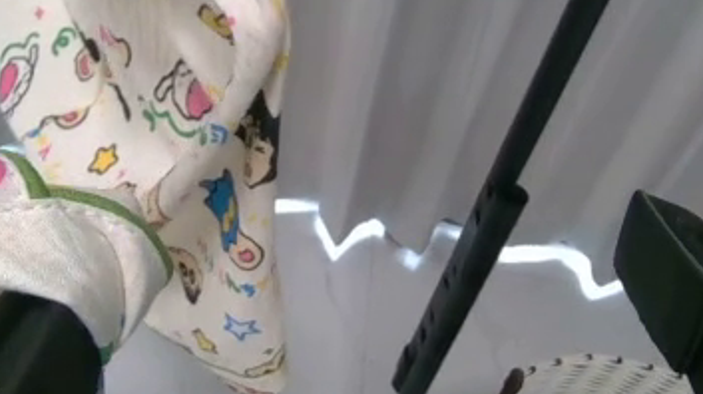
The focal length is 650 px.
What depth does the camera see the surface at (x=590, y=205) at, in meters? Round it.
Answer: around 1.37 meters
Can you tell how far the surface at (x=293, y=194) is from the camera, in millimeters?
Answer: around 1420 millimeters
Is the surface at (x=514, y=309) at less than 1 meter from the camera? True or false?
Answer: false
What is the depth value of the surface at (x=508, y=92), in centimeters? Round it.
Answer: around 113 centimeters
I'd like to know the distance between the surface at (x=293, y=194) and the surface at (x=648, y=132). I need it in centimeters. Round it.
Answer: around 72 centimeters
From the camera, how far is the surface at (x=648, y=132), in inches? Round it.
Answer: around 48 inches
